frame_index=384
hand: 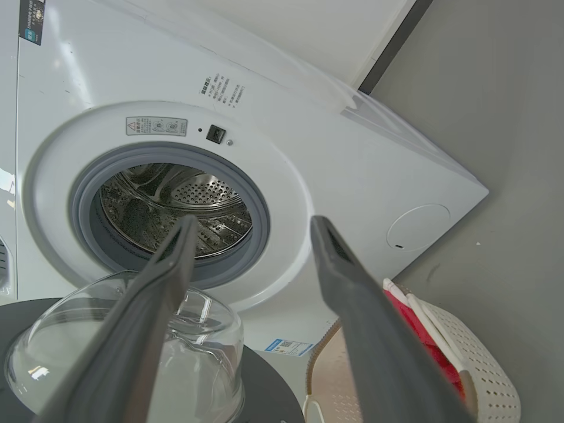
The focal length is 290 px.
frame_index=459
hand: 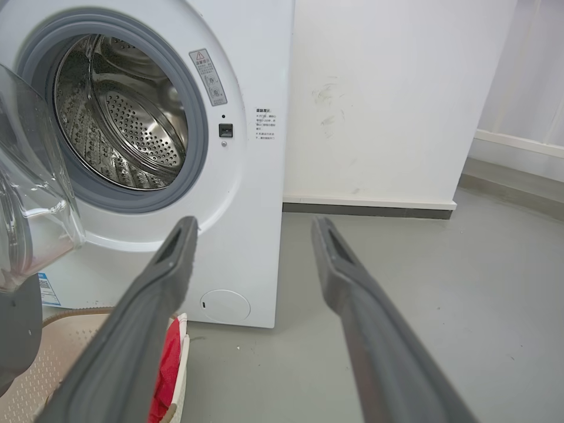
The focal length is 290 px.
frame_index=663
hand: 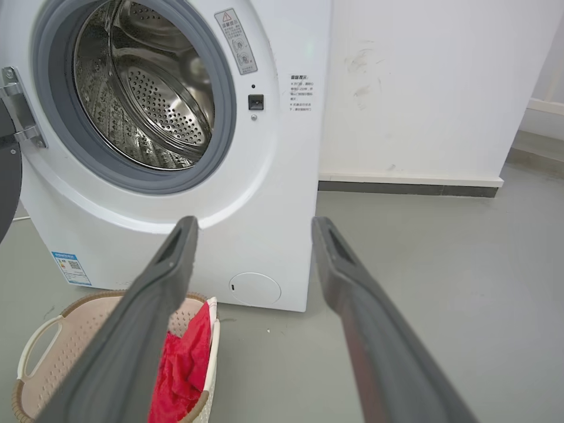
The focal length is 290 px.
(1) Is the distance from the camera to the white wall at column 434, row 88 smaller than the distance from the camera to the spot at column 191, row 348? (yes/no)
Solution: No
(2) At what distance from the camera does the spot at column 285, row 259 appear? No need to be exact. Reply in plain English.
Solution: It's about 57 cm away.
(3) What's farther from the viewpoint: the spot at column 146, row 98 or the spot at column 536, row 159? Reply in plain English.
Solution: That would be the spot at column 536, row 159.
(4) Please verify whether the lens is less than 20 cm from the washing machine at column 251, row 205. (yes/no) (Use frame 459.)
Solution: No
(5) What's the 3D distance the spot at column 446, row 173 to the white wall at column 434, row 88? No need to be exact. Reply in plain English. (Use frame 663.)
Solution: I'd say 30 cm.
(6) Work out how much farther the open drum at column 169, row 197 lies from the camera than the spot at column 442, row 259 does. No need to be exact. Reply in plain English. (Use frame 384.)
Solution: Close to 29 cm.
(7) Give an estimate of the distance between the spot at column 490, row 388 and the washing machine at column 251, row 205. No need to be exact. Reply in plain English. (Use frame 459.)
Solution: Around 62 cm.
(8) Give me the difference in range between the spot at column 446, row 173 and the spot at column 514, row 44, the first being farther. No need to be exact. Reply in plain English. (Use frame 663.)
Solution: My estimate is 21 cm.
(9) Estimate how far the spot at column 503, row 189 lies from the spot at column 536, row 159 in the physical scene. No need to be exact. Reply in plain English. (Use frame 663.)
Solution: That's roughly 34 cm.
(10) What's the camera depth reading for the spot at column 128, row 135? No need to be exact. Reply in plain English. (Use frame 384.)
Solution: I'd estimate 38 cm.
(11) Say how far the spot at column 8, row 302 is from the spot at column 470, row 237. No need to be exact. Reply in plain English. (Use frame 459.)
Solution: About 128 cm.
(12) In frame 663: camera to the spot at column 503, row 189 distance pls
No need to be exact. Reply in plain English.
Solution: 117 cm or so.
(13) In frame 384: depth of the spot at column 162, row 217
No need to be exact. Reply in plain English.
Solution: That's 87 cm.
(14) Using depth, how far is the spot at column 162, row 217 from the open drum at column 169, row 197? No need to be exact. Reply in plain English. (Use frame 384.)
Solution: It comes to 7 cm.
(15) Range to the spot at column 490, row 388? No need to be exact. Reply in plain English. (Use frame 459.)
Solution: Depth: 63 cm.
